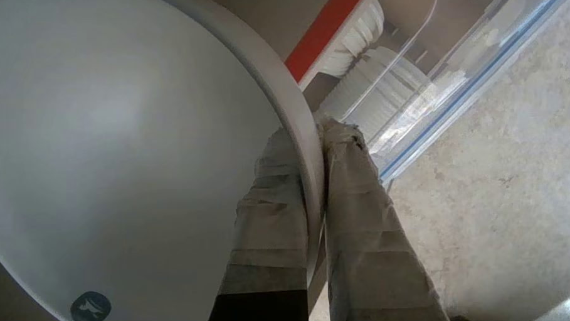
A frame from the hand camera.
what is distance of the spot at pixel [458, 251] to the camera
In mm, please. Number only.
Answer: 634
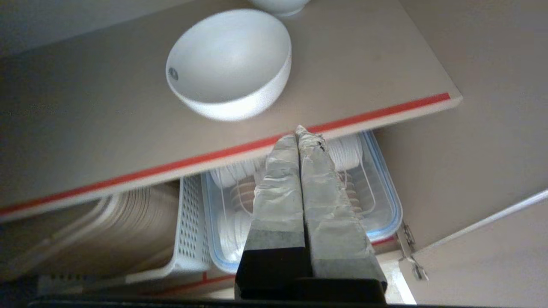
what is distance of the white perforated plastic basket at [188, 227] to the camera
In mm, please. Number only.
Answer: 526
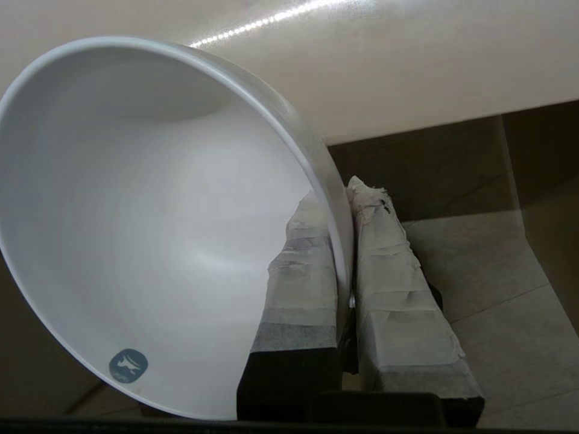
what is distance of the spot at pixel [449, 298] to the camera
In mm, please. Number only.
Answer: 1122
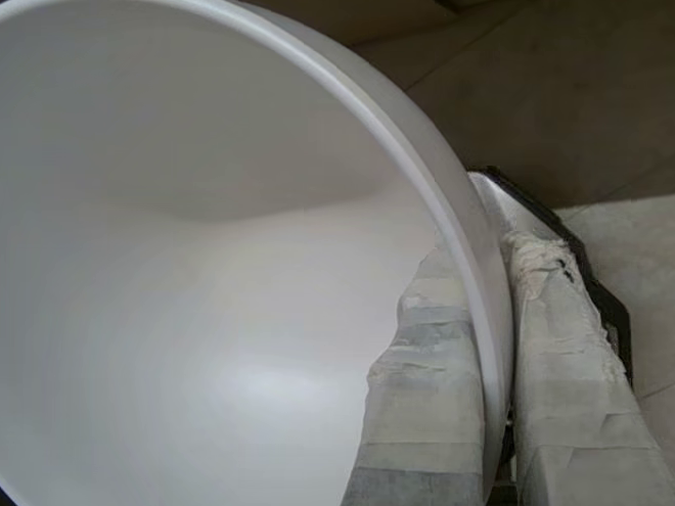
what is distance of the spot at pixel [592, 60] to the camera
In mm, please. Number only.
Answer: 960
